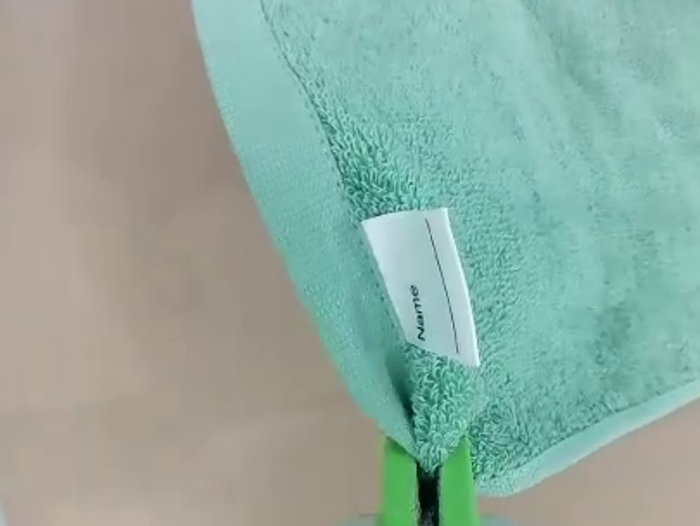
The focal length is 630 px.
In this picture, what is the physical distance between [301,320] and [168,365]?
0.194 feet

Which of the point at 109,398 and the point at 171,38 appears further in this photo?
the point at 109,398

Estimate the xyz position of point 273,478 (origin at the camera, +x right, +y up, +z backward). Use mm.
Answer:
(-34, -93, -262)

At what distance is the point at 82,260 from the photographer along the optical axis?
0.780 ft

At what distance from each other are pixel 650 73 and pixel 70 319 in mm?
252

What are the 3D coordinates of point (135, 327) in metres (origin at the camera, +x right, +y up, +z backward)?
(-0.088, -0.025, -0.245)

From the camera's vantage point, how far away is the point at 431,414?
0.131 meters

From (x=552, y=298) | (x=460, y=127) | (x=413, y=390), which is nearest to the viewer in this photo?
(x=413, y=390)

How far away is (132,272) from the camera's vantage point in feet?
0.787

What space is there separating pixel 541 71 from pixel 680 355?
135 millimetres

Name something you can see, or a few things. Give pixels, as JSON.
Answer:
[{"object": "white tag", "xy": [427, 310]}]

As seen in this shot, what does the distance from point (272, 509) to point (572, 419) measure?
139 mm

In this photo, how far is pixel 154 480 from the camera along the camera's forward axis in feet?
0.854

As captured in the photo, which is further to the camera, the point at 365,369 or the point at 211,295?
the point at 211,295

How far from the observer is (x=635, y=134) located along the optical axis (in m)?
0.221

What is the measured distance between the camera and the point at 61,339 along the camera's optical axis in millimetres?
245

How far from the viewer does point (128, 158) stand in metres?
0.230

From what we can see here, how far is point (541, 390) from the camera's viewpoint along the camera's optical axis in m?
0.236
